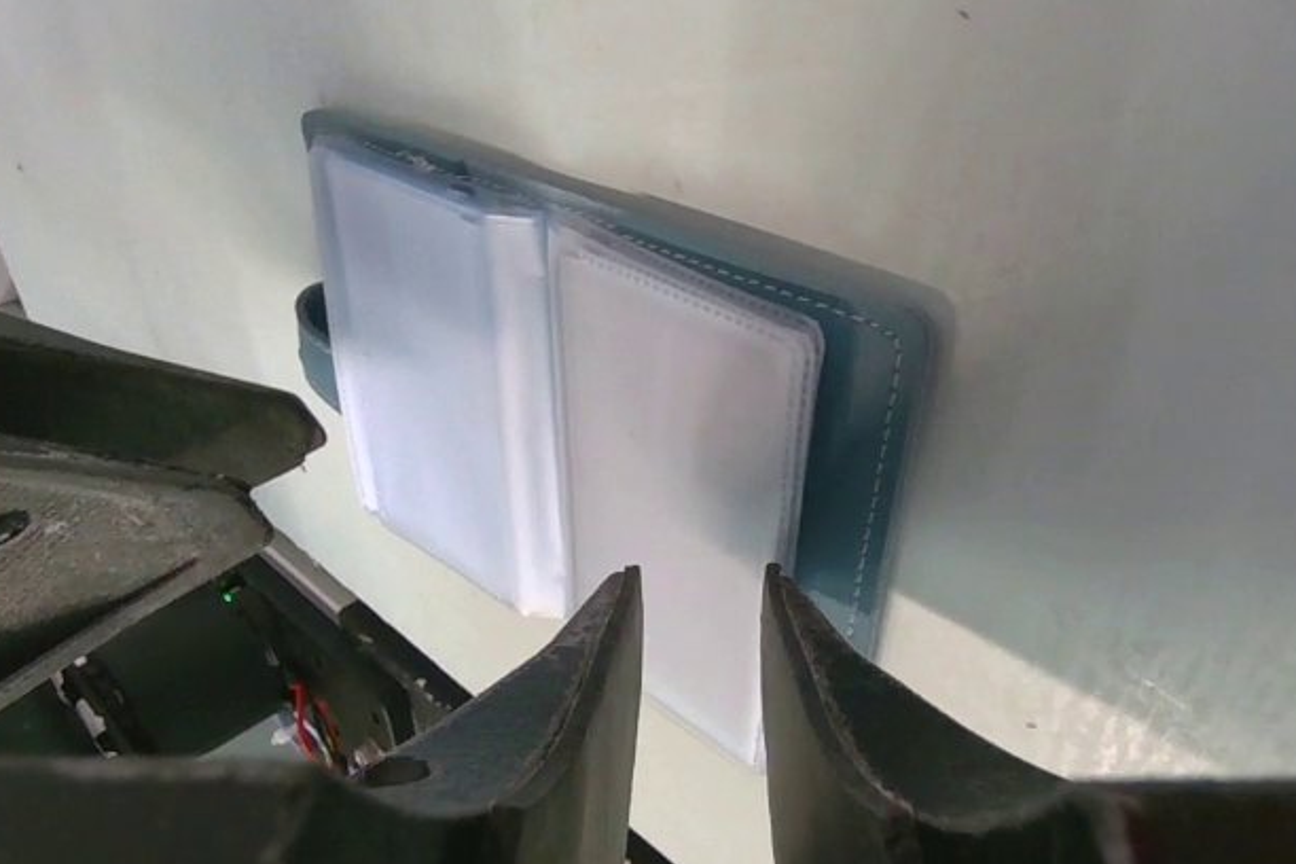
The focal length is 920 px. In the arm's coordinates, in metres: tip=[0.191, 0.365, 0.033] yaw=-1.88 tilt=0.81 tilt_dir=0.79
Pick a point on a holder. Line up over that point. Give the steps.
Holder: at (651, 426)
Spot straight below the gripper: (754, 558)
Error right in the image ≈ -0.023 m
Error up in the image ≈ 0.018 m
Image right, in the arm's axes = (cos(yaw), sin(yaw)) = (cos(-1.88), sin(-1.88)) = (-0.304, -0.953)
Image up, in the arm's axes = (-sin(yaw), cos(yaw)) = (0.953, -0.304)
Move = error right · image right + error up · image up = -0.023 · (-0.304, -0.953) + 0.018 · (0.953, -0.304) = (0.024, 0.016) m
Target = tip + move = (0.191, 0.365) + (0.024, 0.016) = (0.215, 0.381) m
Distance to move = √(0.024² + 0.016²) = 0.029 m
Lined up before the move (within 0.02 m)? 0.029 ≥ 0.02, so no
